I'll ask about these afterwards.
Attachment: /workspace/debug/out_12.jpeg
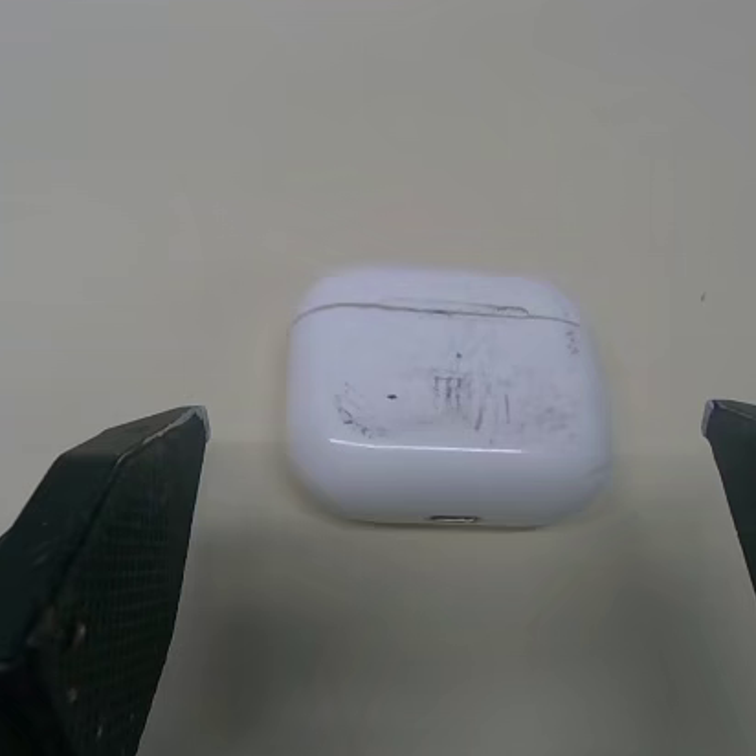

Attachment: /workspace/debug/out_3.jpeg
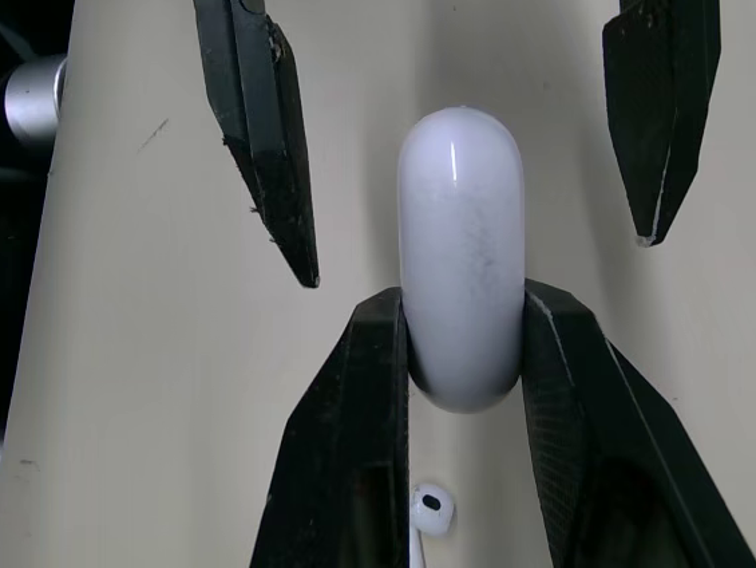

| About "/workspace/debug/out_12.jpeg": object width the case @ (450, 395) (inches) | 1.9 |
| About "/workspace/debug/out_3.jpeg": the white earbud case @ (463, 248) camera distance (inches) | 3.1 |
